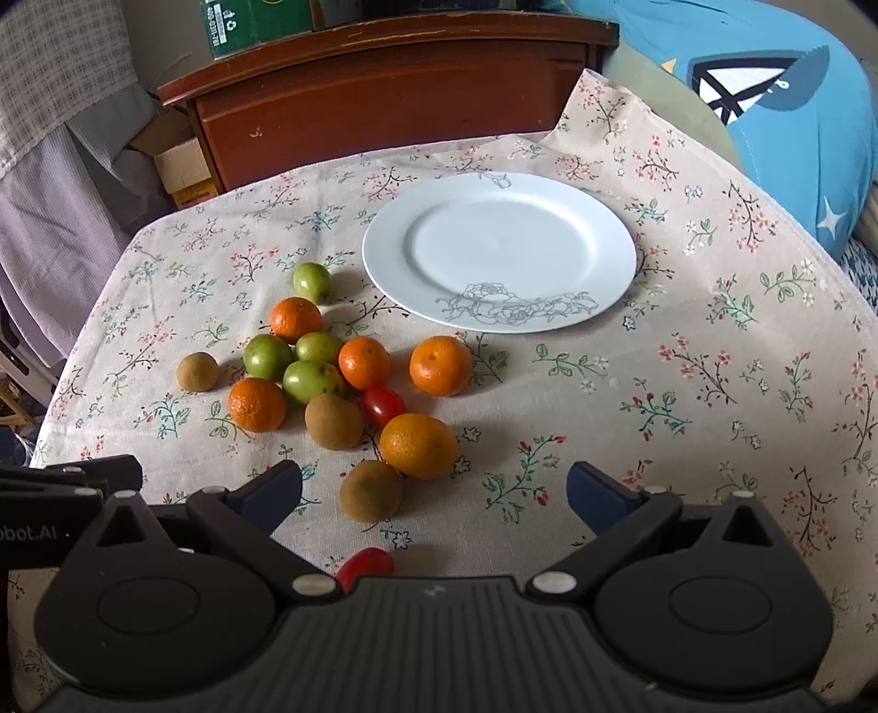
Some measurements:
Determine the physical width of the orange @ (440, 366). It's about 35 millimeters across.
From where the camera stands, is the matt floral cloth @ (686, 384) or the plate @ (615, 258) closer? The matt floral cloth is nearer the lens.
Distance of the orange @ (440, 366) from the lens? Around 210 millimeters.
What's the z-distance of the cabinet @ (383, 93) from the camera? Maybe 355 millimeters.
